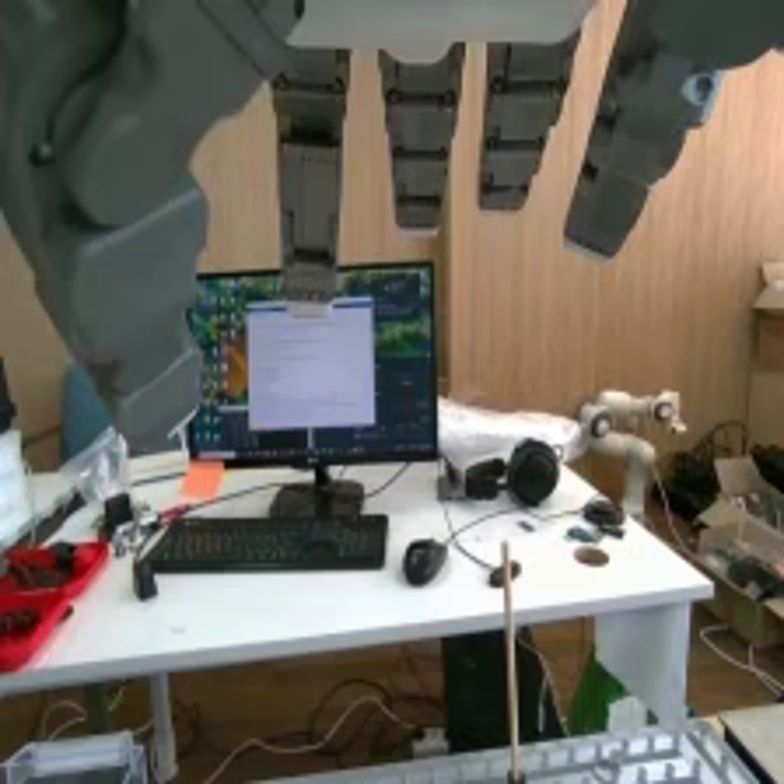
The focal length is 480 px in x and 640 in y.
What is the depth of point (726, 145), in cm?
287.1
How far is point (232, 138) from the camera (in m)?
2.630
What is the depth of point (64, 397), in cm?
235.7
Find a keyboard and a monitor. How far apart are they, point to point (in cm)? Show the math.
Keyboard: pixel (271, 547), depth ~ 88.6 cm
Monitor: pixel (316, 376), depth ~ 103.6 cm
Gap across the image ~ 25.0 cm
Depth gap = 103.6 - 88.6 = 15.0 cm
Distance = sqrt(gap across the image**2 + depth gap**2) = sqrt(25.0**2 + 15.0**2) = 29.2 cm
